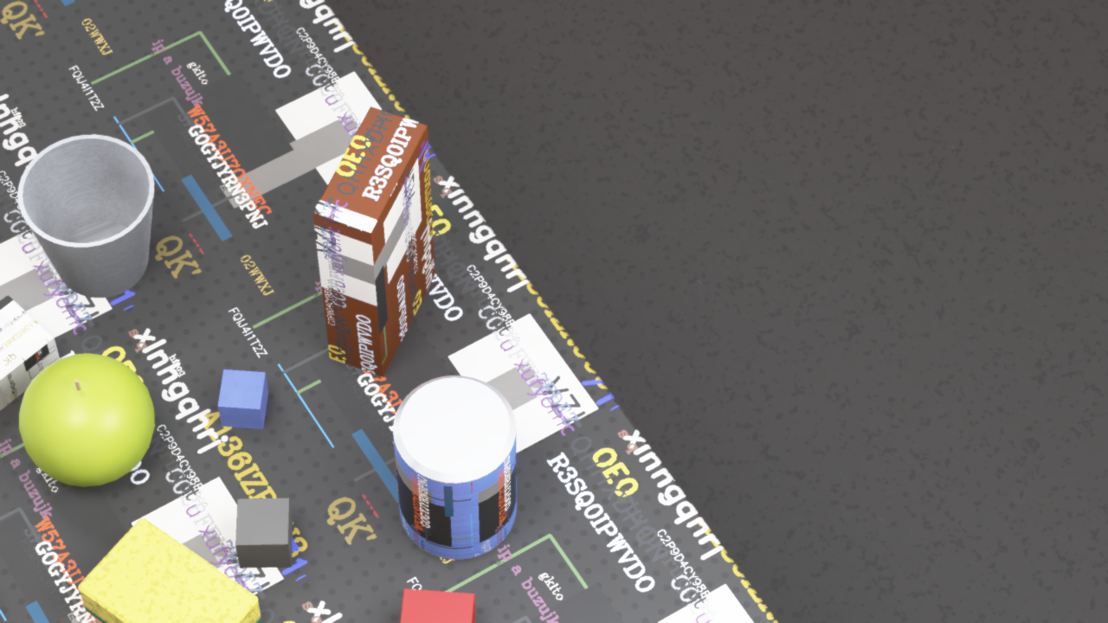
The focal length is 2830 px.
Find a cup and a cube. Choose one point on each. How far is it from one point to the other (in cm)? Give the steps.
Cup: pixel (89, 210), depth ~ 188.8 cm
Cube: pixel (264, 533), depth ~ 174.4 cm
Difference in the image plane ~ 24.3 cm
Depth difference = 188.8 - 174.4 = 14.4 cm
Total distance = sqrt(difference in the image plane**2 + depth difference**2) = sqrt(24.3**2 + 14.4**2) = 28.2 cm
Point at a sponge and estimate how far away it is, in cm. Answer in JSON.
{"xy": [163, 584], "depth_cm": 172.6}
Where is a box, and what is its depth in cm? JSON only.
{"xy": [376, 240], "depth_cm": 171.1}
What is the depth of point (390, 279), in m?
1.775
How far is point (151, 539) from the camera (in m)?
1.742
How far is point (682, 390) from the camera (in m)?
2.788
